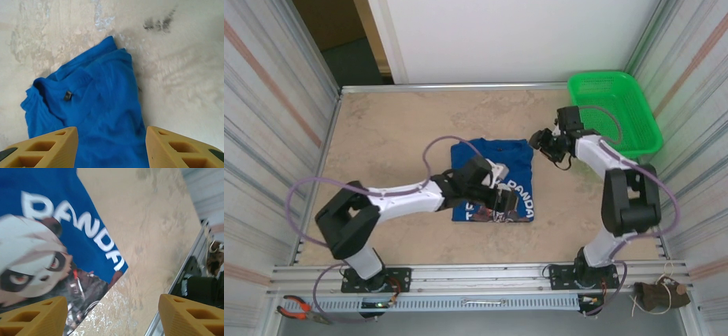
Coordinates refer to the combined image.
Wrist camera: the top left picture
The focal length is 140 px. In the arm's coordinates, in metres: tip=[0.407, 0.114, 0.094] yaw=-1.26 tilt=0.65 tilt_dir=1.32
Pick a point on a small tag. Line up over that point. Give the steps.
Small tag: pixel (67, 95)
Where the gripper would land: (150, 104)
Gap right in the picture ≈ -0.127 m
Gap up in the picture ≈ -0.002 m
Picture right, in the arm's axes = (cos(yaw), sin(yaw)) = (cos(-1.26), sin(-1.26)) = (0.306, -0.952)
Picture up, in the arm's axes = (-sin(yaw), cos(yaw)) = (0.952, 0.306)
Move = gap right * picture right + gap up * picture up = -0.127 * (0.306, -0.952) + (-0.002) * (0.952, 0.306) = (-0.041, 0.120) m
Goal = tip + move = (0.407, 0.114) + (-0.041, 0.120) = (0.366, 0.234) m
Distance to move = sqrt((-0.041)^2 + 0.120^2) = 0.127 m
Lined up before moving (within 0.02 m)? 0.127 >= 0.02, so no
